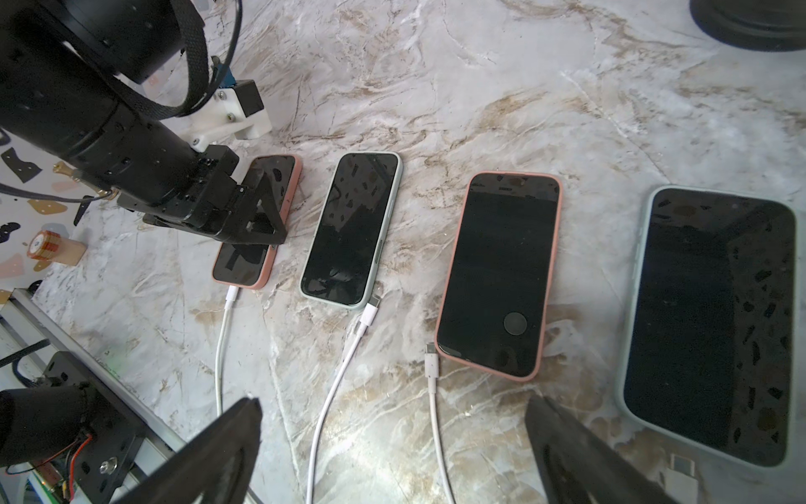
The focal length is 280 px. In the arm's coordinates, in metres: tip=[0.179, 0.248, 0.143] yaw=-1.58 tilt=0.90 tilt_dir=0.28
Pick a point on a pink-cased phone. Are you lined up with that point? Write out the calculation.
Pink-cased phone: at (488, 370)
Where the gripper would land if it went straight down: (459, 392)
Gap right in the image ≈ 0.023 m
Gap up in the image ≈ 0.014 m
Image right, in the arm's axes = (cos(yaw), sin(yaw)) = (cos(-1.58), sin(-1.58)) = (-0.009, -1.000)
Image up, in the arm's axes = (-sin(yaw), cos(yaw)) = (1.000, -0.009)
Move = gap right × image right + gap up × image up = 0.023 × (-0.009, -1.000) + 0.014 × (1.000, -0.009) = (0.014, -0.023) m
New position = tip + move = (0.179, 0.248) + (0.014, -0.023) = (0.193, 0.225) m
Length of the move = √(0.014² + (-0.023)²) = 0.027 m
Lined up (within 0.02 m)? 0.027 ≥ 0.02, so no
